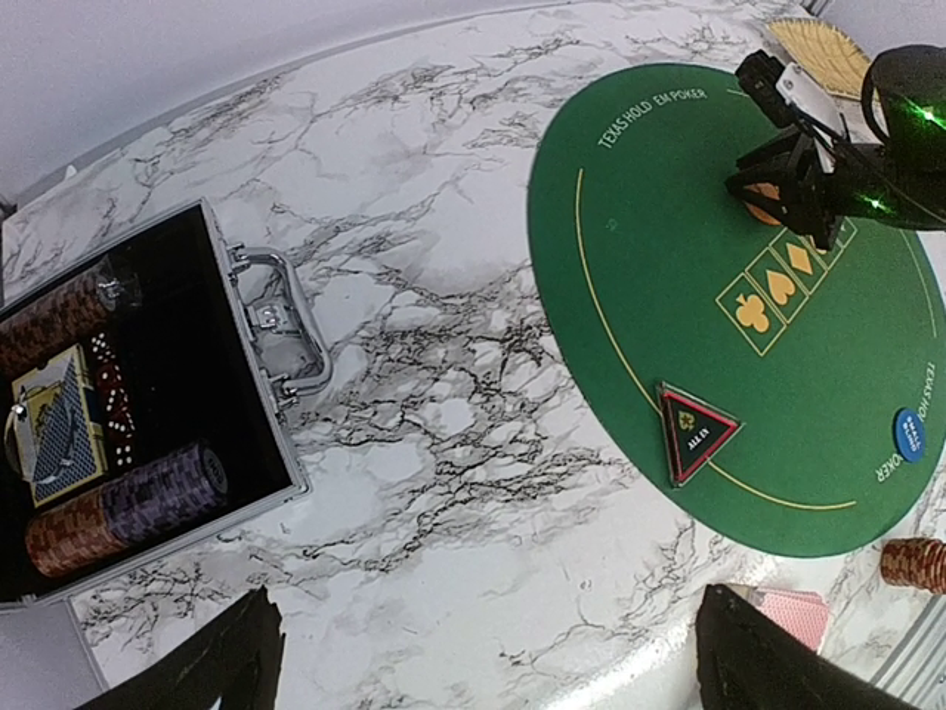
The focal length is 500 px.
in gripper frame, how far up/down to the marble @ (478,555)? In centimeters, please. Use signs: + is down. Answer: 12.6
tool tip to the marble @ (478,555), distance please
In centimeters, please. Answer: 18.9
